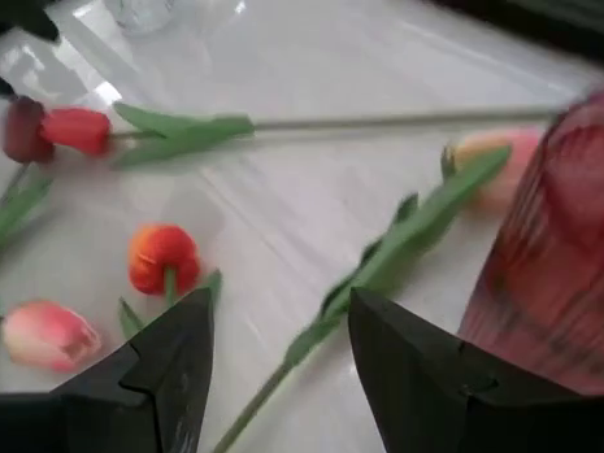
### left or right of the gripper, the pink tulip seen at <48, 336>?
Left.

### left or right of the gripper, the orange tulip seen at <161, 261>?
Left.

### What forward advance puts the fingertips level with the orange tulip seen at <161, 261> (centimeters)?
8.6 centimeters.

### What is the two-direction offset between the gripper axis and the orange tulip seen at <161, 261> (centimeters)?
Left: 4.9 centimeters and down: 2.6 centimeters.

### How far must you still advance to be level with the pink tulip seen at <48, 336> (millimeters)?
64 millimeters.

